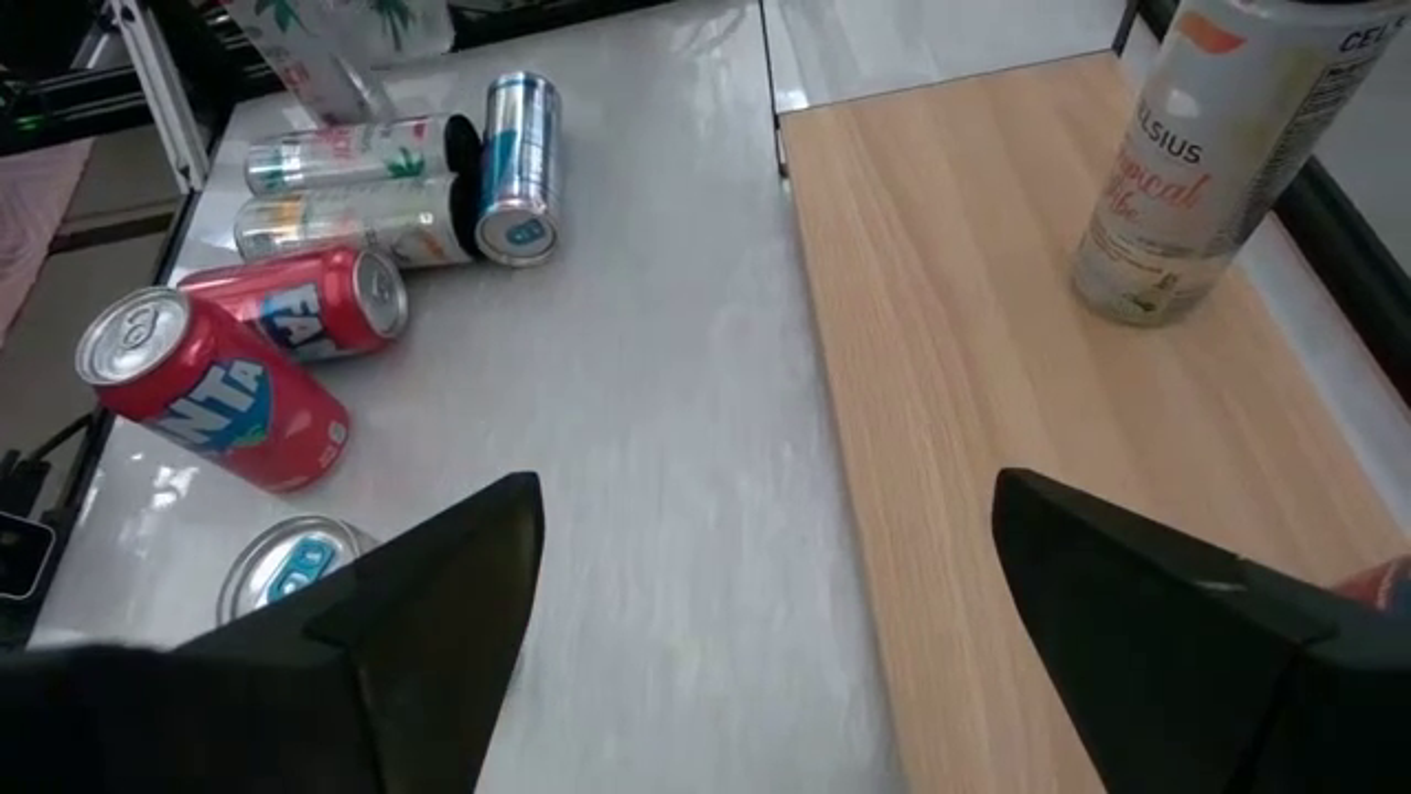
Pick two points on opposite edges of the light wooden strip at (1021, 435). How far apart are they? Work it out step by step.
Physical span ≈ 19.9 cm
Edge pixels: (848, 470), (1306, 380)
Apparent span = sqrt((1306 - 848)^2 + (470 - 380)^2) = 467 px
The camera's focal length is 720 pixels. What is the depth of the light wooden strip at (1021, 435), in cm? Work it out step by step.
Depth = focal length * physical span / apparent span = 720 * 19.9 / 467 = 30.7 cm
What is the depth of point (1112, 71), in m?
0.411
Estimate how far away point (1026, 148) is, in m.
0.396
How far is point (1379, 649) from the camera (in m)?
0.061
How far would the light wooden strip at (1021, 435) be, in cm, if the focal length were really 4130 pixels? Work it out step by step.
Depth = focal length * physical span / apparent span = 4130 * 19.9 / 467 = 176.0 cm
